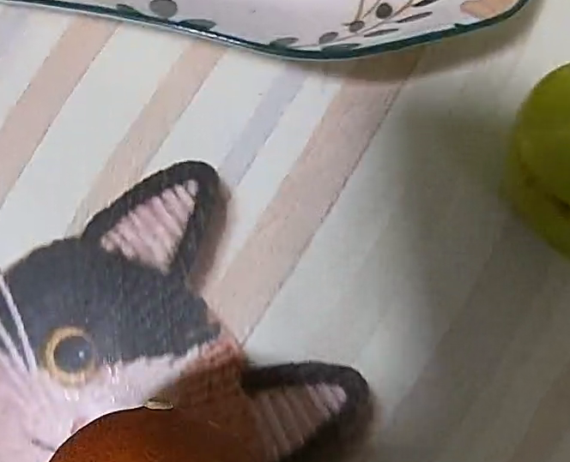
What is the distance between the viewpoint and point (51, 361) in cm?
13.3

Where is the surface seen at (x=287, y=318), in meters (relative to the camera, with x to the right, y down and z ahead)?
(0.001, 0.022, 0.136)

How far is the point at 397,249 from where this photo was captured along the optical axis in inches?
5.51

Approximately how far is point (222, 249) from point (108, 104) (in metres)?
0.05

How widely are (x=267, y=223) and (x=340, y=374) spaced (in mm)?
43

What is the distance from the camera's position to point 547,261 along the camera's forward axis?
0.462ft

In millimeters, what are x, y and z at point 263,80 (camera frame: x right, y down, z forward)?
(-4, -43, 147)

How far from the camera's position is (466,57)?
150 mm

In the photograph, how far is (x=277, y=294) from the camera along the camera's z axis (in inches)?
5.40

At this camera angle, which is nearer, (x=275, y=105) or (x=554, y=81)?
(x=554, y=81)

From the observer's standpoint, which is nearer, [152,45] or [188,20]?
[188,20]

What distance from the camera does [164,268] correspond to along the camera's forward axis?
0.14m

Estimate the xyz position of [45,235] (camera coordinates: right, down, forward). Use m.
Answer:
(-0.066, -0.001, 0.139)

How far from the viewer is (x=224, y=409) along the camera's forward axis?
0.13 m

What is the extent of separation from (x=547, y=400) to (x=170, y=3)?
0.15 metres

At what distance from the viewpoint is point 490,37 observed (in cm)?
15.2

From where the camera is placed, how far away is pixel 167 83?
146mm

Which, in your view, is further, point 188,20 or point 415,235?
point 415,235

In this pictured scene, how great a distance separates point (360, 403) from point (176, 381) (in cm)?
4.9

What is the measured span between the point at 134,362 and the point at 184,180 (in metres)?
0.05

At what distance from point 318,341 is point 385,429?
0.098ft
